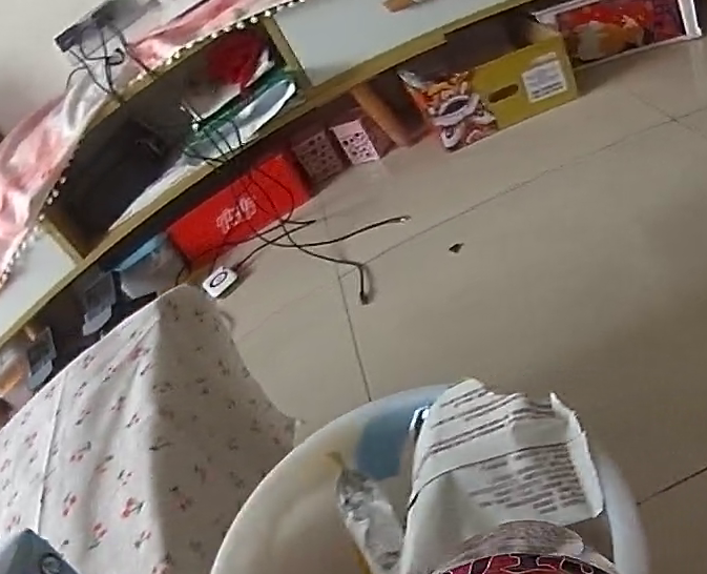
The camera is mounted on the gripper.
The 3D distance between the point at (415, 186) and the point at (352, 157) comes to 23 cm.
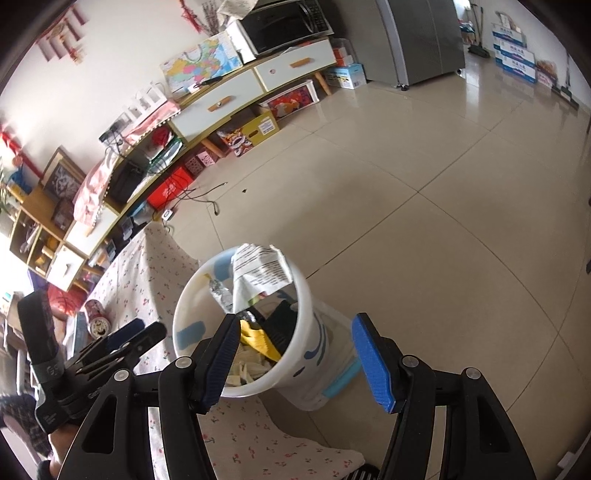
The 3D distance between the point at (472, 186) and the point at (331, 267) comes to 52 cm.
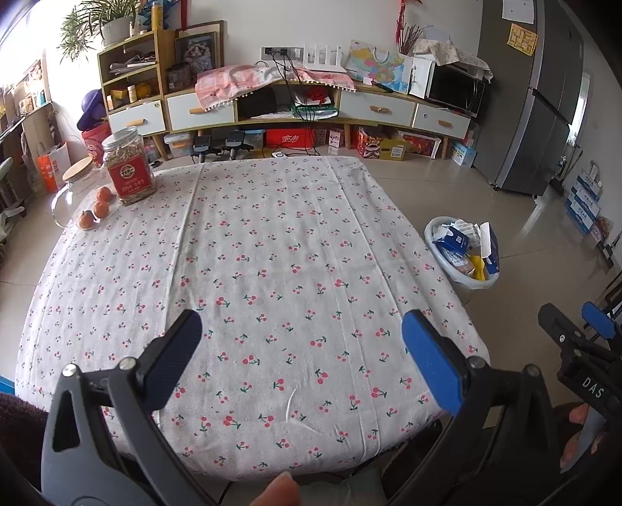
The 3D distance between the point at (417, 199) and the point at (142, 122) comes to 148 cm.
